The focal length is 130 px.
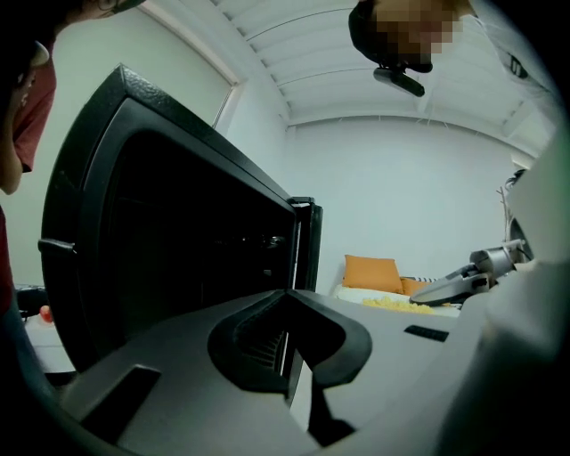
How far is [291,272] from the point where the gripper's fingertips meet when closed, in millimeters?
219

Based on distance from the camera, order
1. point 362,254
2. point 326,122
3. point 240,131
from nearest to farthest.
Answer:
1. point 240,131
2. point 362,254
3. point 326,122

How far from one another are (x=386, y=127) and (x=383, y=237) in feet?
4.976

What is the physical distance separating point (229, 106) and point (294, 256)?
1.505 m

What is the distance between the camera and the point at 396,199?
1.253 meters

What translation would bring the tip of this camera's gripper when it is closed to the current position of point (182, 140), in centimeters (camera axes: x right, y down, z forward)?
(-8.5, -11.8, -3.3)

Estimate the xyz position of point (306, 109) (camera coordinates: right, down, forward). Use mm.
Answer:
(356, -1810, 1712)

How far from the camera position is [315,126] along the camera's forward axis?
1762 millimetres

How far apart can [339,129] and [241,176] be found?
215.8 cm

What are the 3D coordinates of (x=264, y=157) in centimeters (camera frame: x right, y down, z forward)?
(-21.7, -77.6, 142.5)

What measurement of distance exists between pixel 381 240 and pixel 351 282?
0.633m

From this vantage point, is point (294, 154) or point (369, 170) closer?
point (369, 170)

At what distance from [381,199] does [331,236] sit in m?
0.728

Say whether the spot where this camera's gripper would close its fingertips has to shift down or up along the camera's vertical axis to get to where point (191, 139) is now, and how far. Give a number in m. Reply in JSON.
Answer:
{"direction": "up", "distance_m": 0.123}

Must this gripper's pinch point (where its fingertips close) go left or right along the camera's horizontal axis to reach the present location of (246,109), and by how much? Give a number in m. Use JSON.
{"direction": "left", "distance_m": 0.380}

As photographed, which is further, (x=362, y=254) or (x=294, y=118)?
(x=294, y=118)

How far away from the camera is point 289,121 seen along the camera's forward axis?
1.818 metres

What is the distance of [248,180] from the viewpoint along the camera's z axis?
0.137 metres

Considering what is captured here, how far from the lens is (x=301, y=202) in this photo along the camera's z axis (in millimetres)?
316

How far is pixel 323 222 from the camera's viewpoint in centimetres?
155.9

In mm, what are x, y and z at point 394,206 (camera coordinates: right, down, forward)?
(1236, -216, 1260)

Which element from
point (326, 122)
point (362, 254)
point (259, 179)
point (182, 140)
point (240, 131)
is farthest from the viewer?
point (326, 122)

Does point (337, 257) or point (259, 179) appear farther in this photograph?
point (337, 257)

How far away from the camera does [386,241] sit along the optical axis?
125.8 cm

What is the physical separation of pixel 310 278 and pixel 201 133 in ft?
1.117

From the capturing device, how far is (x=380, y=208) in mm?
1320

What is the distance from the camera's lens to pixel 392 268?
102.3 centimetres
